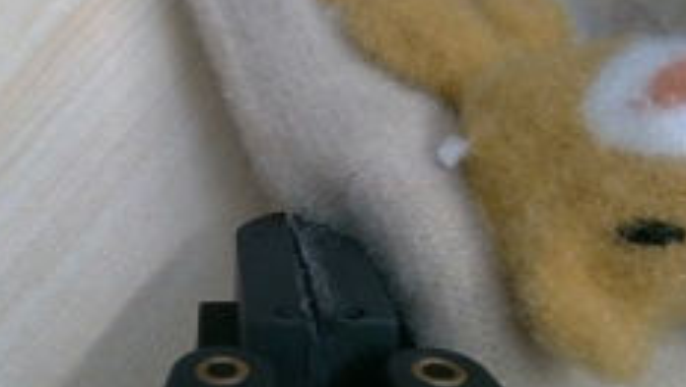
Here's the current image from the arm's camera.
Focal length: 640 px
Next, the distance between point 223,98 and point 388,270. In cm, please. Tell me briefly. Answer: Point 223,98 and point 388,270 sit about 6.8 cm from each other.
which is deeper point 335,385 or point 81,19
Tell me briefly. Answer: When point 335,385 and point 81,19 are compared by camera distance, the farther is point 81,19.
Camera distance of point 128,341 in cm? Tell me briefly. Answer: Measured from the camera, point 128,341 is 11.2 cm away.
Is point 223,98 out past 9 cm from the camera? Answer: yes
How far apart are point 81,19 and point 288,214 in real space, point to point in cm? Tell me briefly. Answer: A string stretched from point 81,19 to point 288,214 would measure 7.5 cm.
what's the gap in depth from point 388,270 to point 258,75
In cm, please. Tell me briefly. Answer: Seen from the camera, point 258,75 lies further off than point 388,270 by about 2.8 cm.
